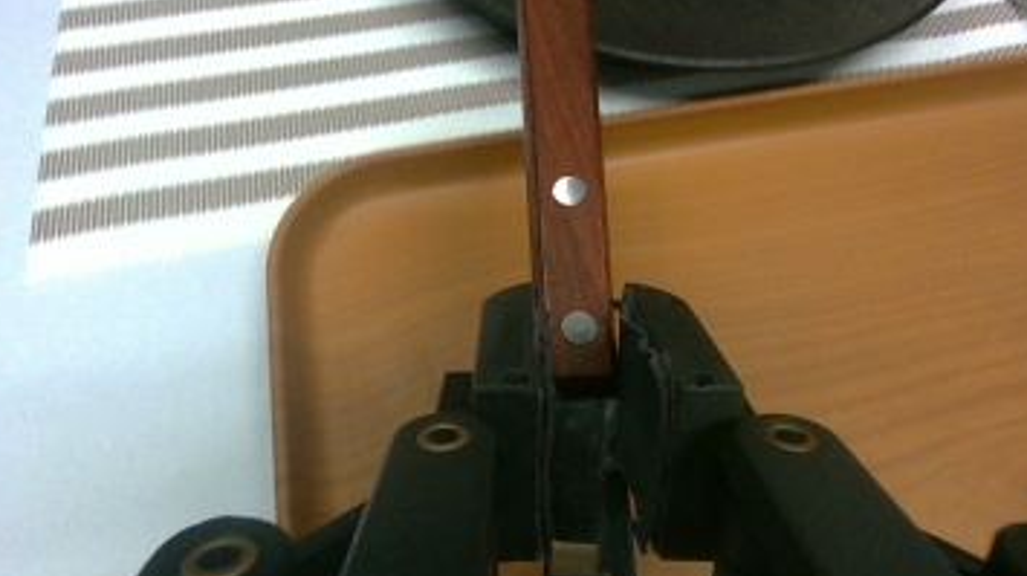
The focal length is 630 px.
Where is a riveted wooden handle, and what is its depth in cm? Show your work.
Pixel: (568, 244)
Edges: (527, 183), (602, 178)
Span in pixels = √((602 − 527)² + (183 − 178)²) = 75 px
Actual span ≈ 1.2 cm
Distance = focal length × actual span / span in pixels = 630 × 1.2 / 75 = 10.1 cm
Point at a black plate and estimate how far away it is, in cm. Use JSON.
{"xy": [681, 18], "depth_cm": 20.7}
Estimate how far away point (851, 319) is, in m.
0.17
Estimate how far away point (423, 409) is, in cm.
15.2
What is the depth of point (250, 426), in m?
0.15
